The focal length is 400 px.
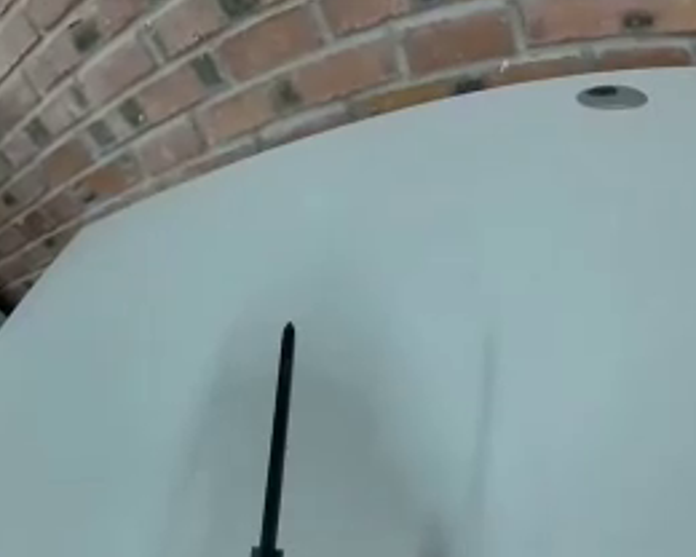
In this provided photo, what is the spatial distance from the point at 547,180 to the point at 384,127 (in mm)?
202

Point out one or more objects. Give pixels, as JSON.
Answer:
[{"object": "flat white desk", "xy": [681, 373]}]

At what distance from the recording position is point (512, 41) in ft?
1.274

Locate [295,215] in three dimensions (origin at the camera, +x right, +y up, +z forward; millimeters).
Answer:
(-42, 53, 342)

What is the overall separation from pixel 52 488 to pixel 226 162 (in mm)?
436

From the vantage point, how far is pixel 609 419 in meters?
0.141

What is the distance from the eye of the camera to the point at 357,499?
0.144m

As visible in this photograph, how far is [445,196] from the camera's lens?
11.44 inches

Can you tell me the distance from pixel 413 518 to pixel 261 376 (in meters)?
0.114

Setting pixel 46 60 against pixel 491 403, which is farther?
pixel 46 60

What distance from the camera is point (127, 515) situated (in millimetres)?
163

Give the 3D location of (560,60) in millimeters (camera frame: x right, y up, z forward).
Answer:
(215, 221, 391)

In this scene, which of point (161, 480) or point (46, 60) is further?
point (46, 60)

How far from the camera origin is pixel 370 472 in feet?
0.497

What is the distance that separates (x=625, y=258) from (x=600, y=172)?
3.43 inches

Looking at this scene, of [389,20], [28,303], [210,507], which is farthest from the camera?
[28,303]

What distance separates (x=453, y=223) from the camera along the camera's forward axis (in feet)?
0.867

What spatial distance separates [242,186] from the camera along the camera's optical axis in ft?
1.456
